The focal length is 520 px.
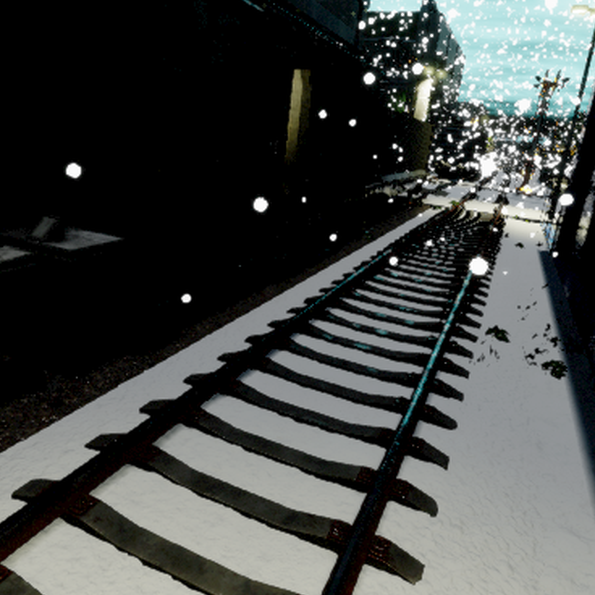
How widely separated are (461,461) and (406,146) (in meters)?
19.6

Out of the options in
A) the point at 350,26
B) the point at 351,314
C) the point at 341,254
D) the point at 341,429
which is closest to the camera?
the point at 341,429

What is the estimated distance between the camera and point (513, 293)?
1215 cm

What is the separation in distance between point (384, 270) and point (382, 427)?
6.95m

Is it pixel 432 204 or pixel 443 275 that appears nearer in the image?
pixel 443 275

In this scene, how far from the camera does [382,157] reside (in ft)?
62.3

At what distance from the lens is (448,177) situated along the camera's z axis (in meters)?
55.2

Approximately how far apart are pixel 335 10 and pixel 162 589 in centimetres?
2611

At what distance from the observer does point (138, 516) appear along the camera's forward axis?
4021 millimetres

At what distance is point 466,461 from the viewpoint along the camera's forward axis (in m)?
5.32

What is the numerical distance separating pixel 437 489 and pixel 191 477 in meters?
2.19

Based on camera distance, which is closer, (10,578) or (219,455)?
(10,578)

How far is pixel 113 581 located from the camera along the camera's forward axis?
348 cm

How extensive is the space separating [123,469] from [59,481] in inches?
21.3

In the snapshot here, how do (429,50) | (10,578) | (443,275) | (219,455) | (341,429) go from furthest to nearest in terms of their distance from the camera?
(429,50), (443,275), (341,429), (219,455), (10,578)

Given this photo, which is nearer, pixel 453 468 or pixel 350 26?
pixel 453 468

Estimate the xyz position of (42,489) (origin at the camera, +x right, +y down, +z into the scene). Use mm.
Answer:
(-1957, 1462, 3994)

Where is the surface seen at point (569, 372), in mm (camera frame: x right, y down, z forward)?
(4169, 1130, 8135)

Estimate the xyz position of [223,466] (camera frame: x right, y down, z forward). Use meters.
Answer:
(-0.67, 1.51, 4.73)

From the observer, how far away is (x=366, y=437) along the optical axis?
5.36 m

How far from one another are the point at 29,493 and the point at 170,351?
127 inches

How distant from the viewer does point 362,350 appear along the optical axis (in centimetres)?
763

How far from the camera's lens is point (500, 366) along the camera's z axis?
7857 millimetres
